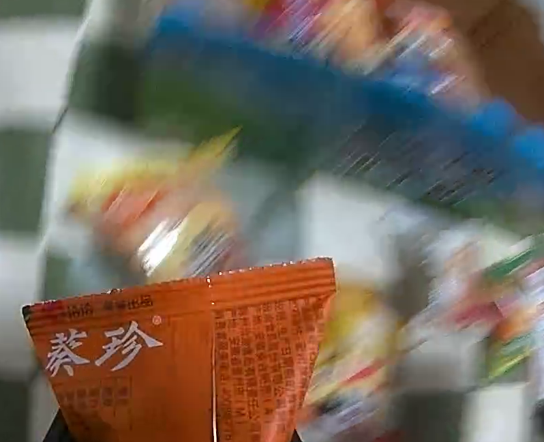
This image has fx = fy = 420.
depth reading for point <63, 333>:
8.1 cm.
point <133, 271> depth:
20.0 cm.
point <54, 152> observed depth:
20.0 cm.
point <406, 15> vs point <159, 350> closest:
Point <159, 350>.
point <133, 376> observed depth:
8.0 cm.
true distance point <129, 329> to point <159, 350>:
0.8 cm.
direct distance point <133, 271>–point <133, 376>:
12.7 cm.
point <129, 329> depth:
8.2 cm.
